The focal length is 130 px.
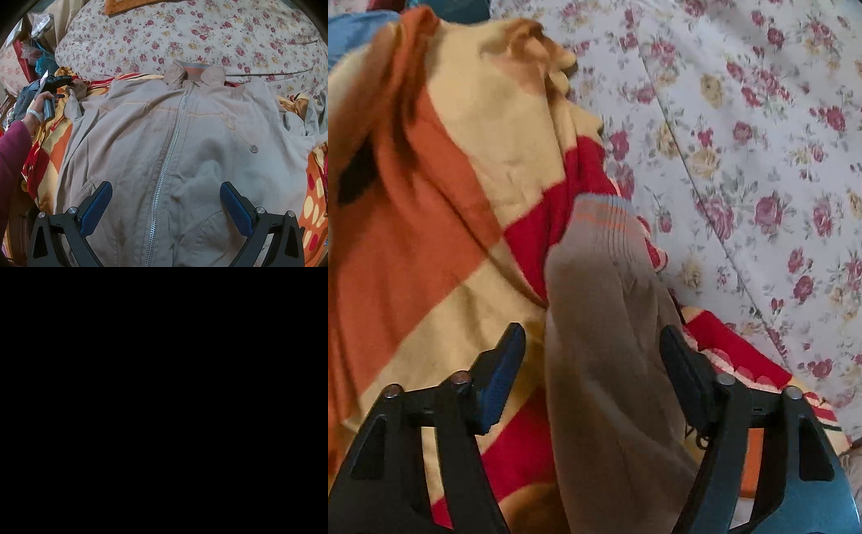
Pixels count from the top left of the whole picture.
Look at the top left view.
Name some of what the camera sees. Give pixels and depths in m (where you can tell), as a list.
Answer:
- maroon sleeve (11,156)
- floral sheet (184,36): 0.309 m
- collar (194,71): 0.327 m

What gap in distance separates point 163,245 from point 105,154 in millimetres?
153

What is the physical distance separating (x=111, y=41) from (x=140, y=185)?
55.3cm

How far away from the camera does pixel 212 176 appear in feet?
0.418

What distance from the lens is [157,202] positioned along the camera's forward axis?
0.132 meters

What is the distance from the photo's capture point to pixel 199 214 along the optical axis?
10.2 cm

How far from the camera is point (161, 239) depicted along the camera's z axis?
0.309 ft

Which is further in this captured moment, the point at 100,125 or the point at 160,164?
the point at 100,125

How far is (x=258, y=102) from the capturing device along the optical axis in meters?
0.205

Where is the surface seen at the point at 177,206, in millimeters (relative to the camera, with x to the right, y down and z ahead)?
(15, 80, 124)

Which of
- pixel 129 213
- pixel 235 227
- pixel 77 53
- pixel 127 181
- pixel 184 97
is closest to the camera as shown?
pixel 235 227

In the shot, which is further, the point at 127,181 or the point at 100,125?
the point at 100,125

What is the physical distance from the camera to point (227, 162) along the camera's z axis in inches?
5.60

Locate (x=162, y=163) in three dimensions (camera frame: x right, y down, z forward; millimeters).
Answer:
(-1, 40, 167)

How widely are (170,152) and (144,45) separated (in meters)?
0.384

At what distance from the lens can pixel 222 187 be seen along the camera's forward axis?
3.87 inches

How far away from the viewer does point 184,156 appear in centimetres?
16.8

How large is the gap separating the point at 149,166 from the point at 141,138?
0.048 metres
